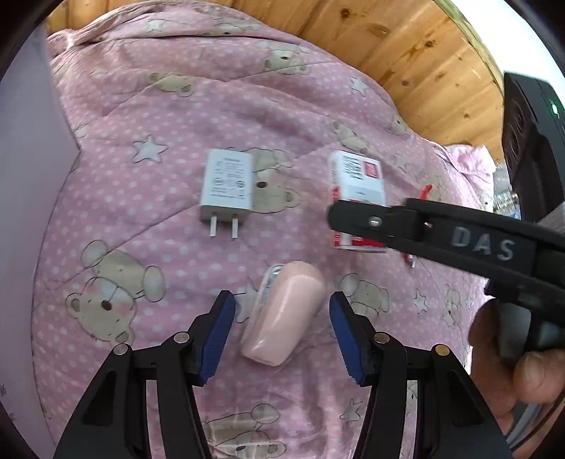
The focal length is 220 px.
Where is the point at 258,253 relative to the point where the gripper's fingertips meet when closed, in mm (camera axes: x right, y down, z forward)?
(-15, -26, 7)

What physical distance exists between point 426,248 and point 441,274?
0.210 m

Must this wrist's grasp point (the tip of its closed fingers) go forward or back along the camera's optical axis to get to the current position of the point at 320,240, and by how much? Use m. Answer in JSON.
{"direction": "forward", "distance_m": 0.028}

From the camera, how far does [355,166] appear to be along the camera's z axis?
14.1 centimetres

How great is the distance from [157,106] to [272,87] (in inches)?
4.60

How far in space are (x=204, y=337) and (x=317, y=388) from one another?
0.325 ft

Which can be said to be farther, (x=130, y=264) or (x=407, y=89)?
(x=407, y=89)

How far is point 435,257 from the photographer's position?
0.069 m

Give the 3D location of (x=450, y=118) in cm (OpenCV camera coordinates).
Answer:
(30.0, -21.5, 25.3)

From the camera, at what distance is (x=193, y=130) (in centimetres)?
14.1

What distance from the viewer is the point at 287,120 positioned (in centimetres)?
16.5

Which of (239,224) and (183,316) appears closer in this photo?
(183,316)

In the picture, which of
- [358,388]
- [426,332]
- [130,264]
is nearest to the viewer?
[130,264]

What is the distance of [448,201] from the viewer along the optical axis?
0.911 feet

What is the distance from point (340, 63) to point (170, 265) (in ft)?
0.889

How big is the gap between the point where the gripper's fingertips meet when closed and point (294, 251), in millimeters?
32

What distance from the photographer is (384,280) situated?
17.5 cm

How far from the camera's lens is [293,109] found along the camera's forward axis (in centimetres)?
17.2

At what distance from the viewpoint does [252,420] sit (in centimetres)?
10.1

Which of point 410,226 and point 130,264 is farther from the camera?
point 130,264

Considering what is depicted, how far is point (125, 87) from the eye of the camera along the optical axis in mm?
115

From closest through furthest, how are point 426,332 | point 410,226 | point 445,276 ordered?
point 410,226 → point 426,332 → point 445,276

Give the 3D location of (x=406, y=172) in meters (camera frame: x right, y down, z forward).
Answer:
(0.162, -0.086, 0.241)

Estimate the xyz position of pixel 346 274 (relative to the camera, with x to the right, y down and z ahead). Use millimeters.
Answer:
(49, 27, 160)

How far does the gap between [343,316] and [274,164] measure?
0.120 m

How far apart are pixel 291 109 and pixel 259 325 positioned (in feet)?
0.614

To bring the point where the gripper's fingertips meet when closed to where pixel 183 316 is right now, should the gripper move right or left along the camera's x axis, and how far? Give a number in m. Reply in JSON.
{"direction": "left", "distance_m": 0.056}
